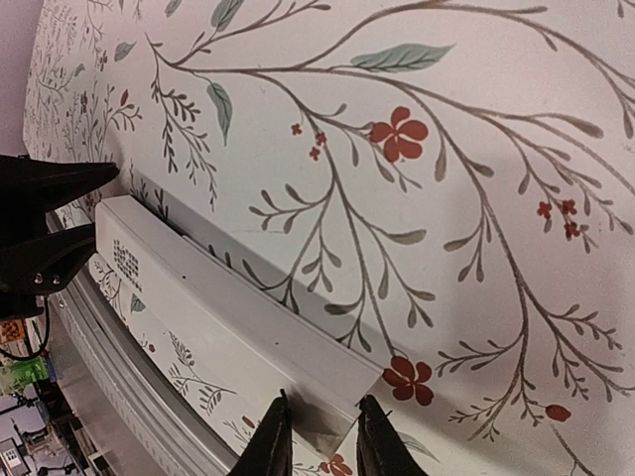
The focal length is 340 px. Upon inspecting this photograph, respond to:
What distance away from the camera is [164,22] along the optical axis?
13.4cm

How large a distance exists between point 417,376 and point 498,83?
0.086 meters

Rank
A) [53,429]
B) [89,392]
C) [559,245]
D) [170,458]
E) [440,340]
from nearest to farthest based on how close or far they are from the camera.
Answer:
[559,245] < [440,340] < [170,458] < [89,392] < [53,429]

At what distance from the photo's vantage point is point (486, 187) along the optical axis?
7.6 centimetres

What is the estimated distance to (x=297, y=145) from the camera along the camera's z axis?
10.4 cm

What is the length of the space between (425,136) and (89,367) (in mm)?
409

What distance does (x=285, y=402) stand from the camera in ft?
0.285

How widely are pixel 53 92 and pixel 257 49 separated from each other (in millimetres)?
315

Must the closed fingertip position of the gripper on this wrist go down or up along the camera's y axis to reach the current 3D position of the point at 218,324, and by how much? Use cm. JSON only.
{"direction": "up", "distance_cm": 2.4}

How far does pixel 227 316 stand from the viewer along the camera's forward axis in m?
0.104

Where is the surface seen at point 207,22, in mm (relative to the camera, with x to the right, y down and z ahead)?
(-47, -90, 117)

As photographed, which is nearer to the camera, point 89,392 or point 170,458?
point 170,458

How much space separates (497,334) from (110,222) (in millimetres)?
159

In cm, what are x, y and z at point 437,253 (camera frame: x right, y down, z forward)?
(3.1, 0.5, 8.6)

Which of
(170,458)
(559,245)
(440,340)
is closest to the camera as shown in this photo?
(559,245)

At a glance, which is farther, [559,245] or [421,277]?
[421,277]

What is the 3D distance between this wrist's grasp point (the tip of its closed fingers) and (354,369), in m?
0.016

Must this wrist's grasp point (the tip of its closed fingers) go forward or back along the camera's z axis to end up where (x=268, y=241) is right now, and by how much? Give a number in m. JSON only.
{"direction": "forward", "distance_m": 0.025}

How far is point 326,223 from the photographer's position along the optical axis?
103 millimetres

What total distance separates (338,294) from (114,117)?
17.4 centimetres

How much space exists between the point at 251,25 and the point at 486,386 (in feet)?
0.468

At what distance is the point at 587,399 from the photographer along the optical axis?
66mm

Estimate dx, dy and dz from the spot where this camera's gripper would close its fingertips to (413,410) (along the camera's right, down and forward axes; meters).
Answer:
(0.029, 0.005, 0.004)

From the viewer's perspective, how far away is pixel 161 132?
0.145 m

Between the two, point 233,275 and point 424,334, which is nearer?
point 424,334

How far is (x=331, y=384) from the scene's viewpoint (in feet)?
0.288

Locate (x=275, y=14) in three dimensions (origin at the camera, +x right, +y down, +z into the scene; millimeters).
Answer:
(-15, -76, 99)
